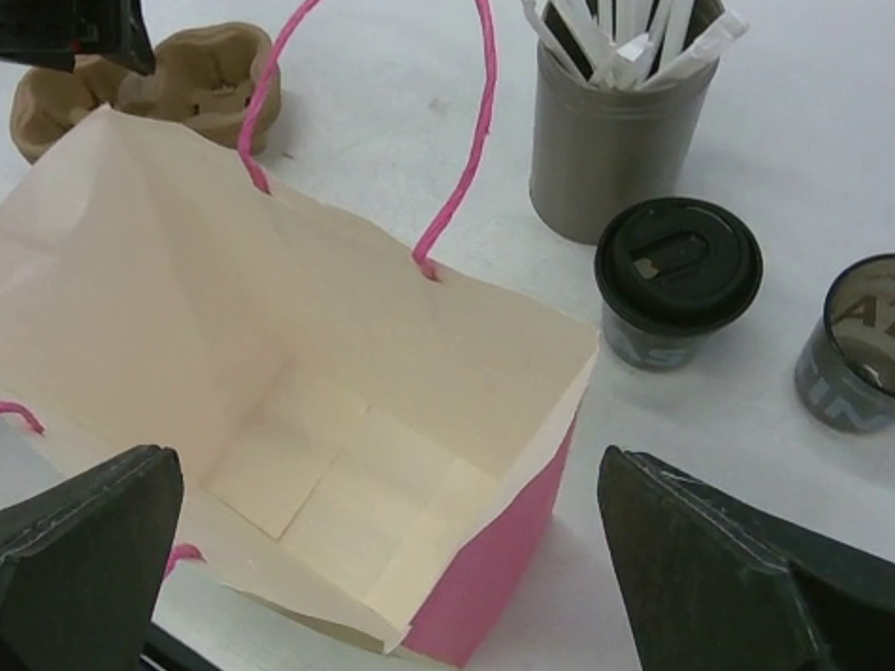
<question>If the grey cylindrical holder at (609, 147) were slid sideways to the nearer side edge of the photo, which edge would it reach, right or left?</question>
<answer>right</answer>
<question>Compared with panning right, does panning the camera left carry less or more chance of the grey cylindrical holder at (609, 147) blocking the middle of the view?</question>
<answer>less</answer>
